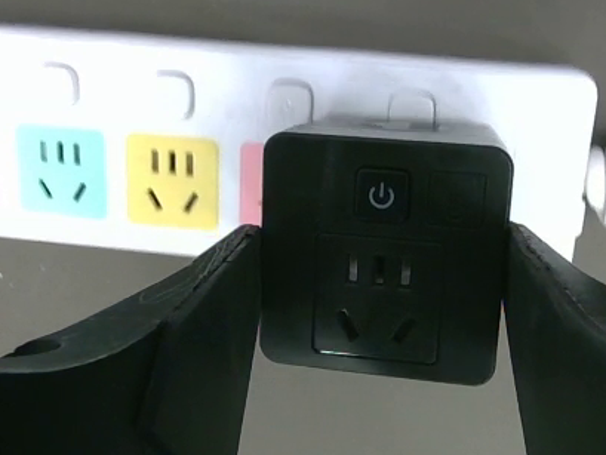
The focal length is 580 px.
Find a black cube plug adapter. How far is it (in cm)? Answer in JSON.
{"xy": [385, 215], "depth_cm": 13.3}
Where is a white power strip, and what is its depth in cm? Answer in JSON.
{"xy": [114, 141], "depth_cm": 20.2}
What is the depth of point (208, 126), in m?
0.198
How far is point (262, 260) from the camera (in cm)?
13.7
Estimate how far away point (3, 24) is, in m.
0.226
